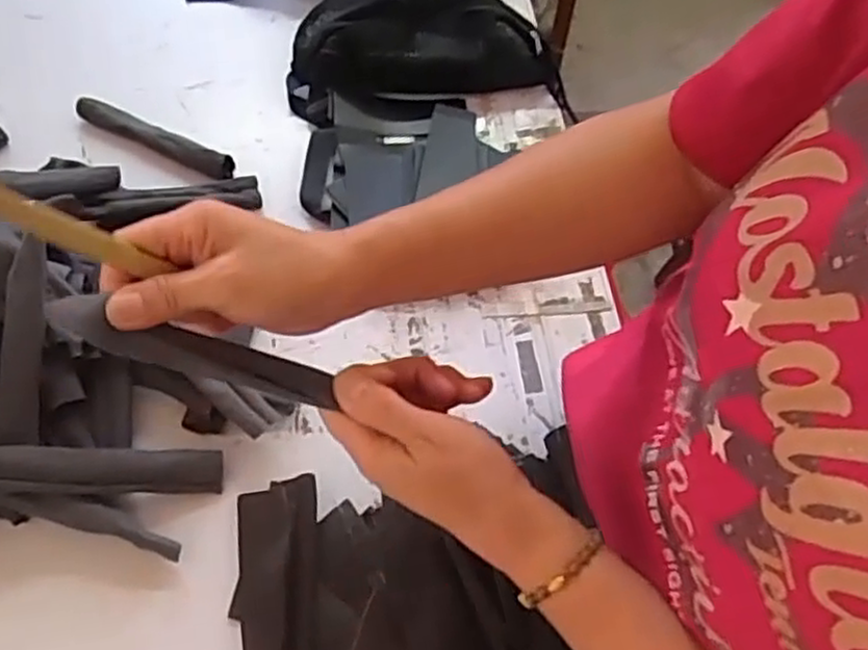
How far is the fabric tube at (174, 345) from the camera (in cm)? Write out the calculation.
Edge pixels: (47, 306), (335, 402)
True size: about 15.5 cm
Size in pixels = sqrt((335 - 47)^2 + (402 - 306)^2) = 304 px
Focal length: about 770 px
Depth = focal length * true size / size in pixels = 770 * 15.5 / 304 = 39.3 cm
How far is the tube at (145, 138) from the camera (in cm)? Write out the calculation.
Edge pixels: (75, 105), (235, 173)
True size: about 18.4 cm
Size in pixels = sqrt((235 - 75)^2 + (173 - 105)^2) = 174 px
Depth = focal length * true size / size in pixels = 770 * 18.4 / 174 = 81.4 cm
